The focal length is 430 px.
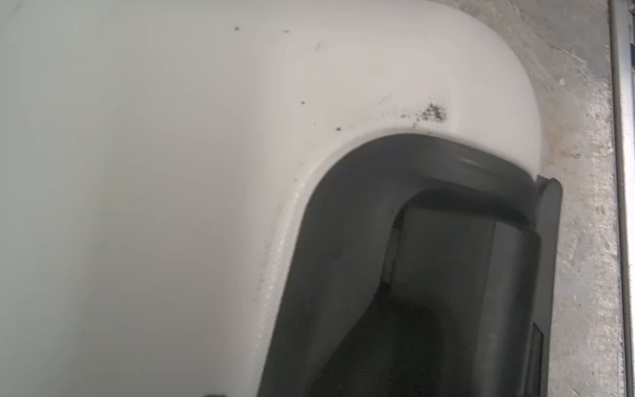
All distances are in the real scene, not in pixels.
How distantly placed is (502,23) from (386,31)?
249 mm

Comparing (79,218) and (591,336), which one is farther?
(591,336)

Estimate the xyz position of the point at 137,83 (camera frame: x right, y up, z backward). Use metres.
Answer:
(-0.053, 0.033, -0.138)

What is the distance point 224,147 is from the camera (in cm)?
13.3

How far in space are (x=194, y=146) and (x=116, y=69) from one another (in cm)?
3.4

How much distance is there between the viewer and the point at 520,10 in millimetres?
318

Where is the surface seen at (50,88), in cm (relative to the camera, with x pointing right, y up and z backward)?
(-8.2, 3.3, -14.6)

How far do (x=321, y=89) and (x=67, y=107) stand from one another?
79 millimetres

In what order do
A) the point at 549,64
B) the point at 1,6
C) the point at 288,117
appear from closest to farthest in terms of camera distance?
the point at 288,117
the point at 1,6
the point at 549,64

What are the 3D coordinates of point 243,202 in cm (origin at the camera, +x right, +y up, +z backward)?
(-2.1, 0.0, -13.1)

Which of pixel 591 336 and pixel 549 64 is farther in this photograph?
pixel 549 64

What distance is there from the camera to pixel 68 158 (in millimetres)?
142

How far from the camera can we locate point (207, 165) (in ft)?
0.440

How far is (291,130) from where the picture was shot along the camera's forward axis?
12.7cm

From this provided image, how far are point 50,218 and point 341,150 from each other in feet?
0.294

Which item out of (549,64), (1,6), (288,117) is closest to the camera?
(288,117)

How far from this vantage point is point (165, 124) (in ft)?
0.446

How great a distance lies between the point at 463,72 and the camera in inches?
4.69

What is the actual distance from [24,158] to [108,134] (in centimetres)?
2.8

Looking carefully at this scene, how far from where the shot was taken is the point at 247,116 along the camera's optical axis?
131 millimetres

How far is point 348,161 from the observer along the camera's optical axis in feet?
0.372

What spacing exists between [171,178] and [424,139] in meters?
0.076

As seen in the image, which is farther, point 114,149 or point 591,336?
point 591,336
